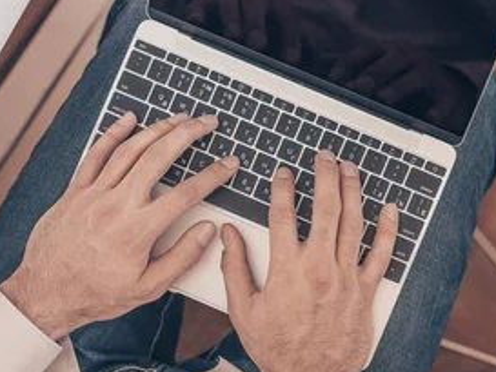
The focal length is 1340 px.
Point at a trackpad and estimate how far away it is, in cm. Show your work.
Pixel: (209, 264)
Opposite edges: (155, 253), (267, 247)
Span in the image = sqrt((267 - 155)^2 + (253 - 247)^2) = 112 px
True span: about 8.7 cm
Distance from the camera = focal length * true span / span in the image = 1340 * 8.7 / 112 = 104.1 cm
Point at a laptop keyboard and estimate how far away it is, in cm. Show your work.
Pixel: (273, 146)
Opposite edges: (120, 80), (429, 215)
Span in the image = sqrt((429 - 120)^2 + (215 - 80)^2) = 337 px
True span: about 26.2 cm
Distance from the camera = focal length * true span / span in the image = 1340 * 26.2 / 337 = 104.2 cm
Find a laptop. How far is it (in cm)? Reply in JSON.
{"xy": [311, 49], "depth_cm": 103.7}
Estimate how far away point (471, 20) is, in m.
1.006
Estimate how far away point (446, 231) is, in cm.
112.8
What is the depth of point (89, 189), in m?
1.010
